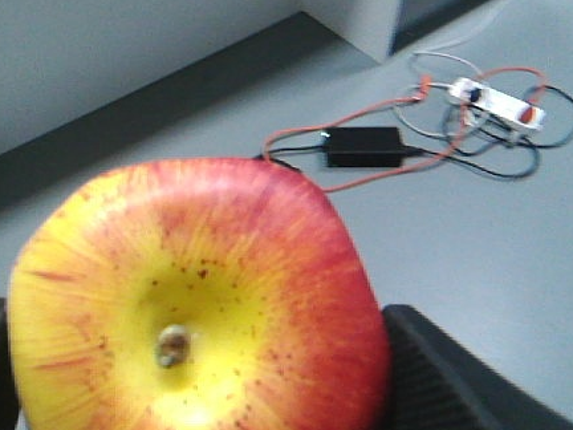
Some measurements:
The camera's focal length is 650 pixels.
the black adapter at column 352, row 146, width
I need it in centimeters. 10
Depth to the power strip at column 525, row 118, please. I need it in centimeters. 157
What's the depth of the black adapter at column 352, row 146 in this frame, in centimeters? 149
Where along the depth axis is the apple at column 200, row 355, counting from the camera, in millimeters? 102
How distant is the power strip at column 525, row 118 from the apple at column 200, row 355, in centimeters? 167
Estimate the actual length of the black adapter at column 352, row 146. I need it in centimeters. 20
